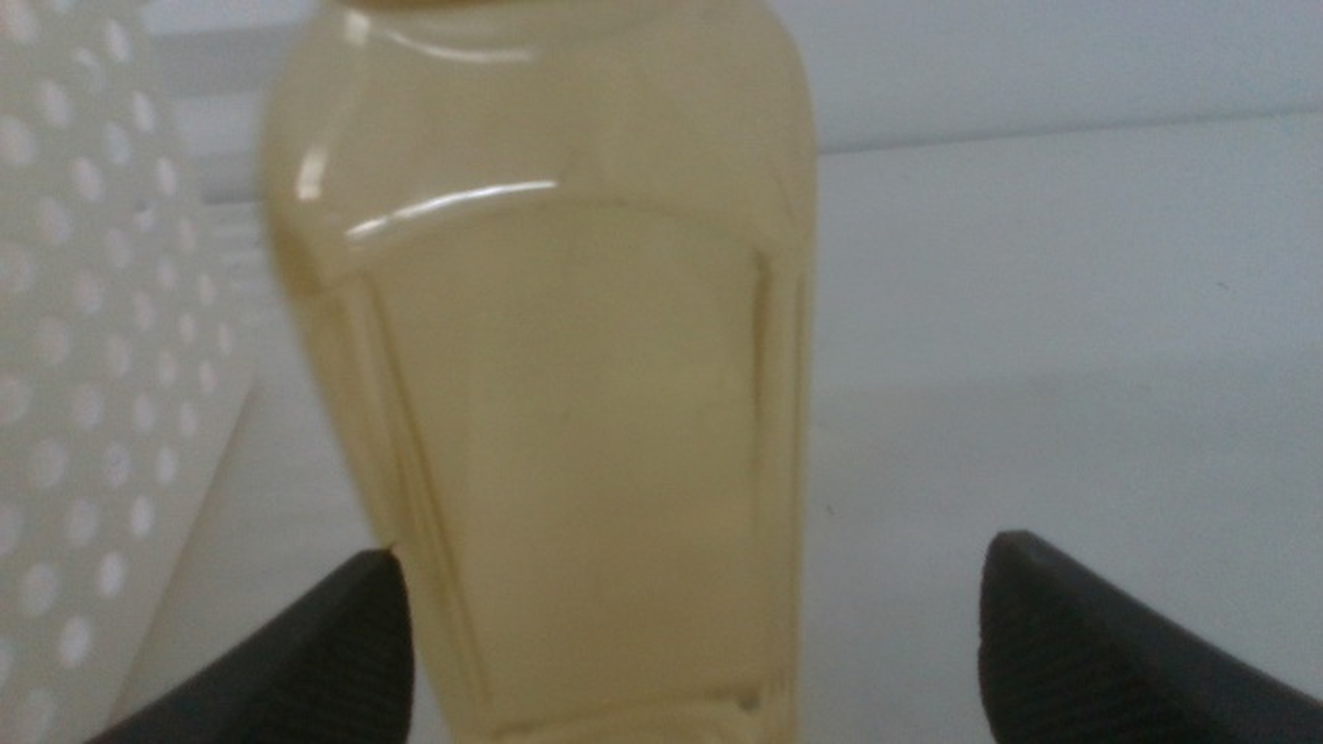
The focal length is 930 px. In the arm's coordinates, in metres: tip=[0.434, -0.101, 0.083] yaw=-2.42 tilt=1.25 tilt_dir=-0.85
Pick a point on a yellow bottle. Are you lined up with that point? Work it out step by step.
Yellow bottle: pixel (559, 373)
Spot straight below the gripper: below the image
Offset right in the image ≈ -0.034 m
Offset up in the image ≈ 0.140 m
Image right, in the arm's axes = (cos(yaw), sin(yaw)) = (cos(-2.42), sin(-2.42)) = (-0.751, -0.661)
Image up, in the arm's axes = (-sin(yaw), cos(yaw)) = (0.661, -0.751)
Move = offset right · image right + offset up · image up = -0.034 · (-0.751, -0.661) + 0.140 · (0.661, -0.751) = (0.118, -0.083) m
New position = tip + move = (0.434, -0.101) + (0.118, -0.083) = (0.552, -0.184) m
Distance to move = √(0.118² + (-0.083)²) = 0.144 m
Lined up (within 0.02 m)? 0.144 ≥ 0.02, so no
